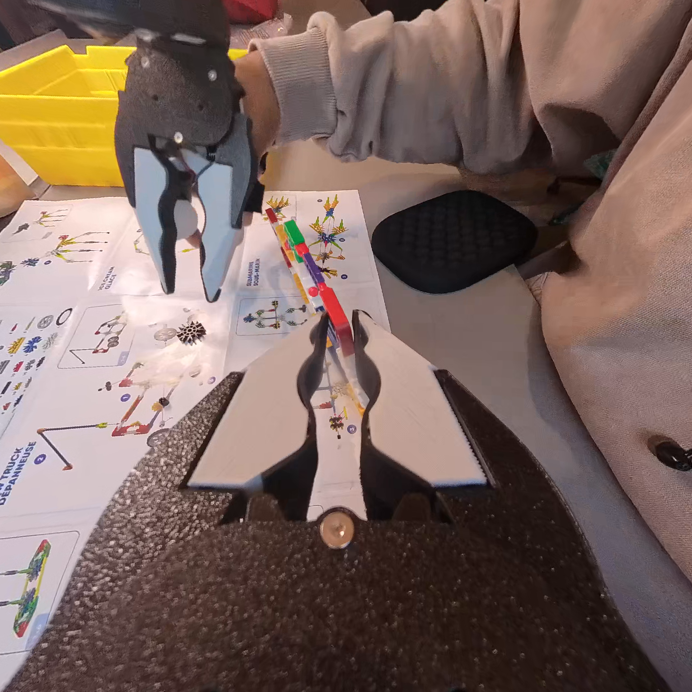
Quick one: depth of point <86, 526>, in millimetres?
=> ~177 mm
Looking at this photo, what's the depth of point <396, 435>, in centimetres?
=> ~7.5 cm
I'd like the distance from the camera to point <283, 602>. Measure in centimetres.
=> ~4.4 cm
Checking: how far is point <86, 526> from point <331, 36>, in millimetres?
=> ~385 mm
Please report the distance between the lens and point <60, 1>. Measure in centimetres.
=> ~11.4 cm
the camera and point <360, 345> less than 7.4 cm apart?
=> no
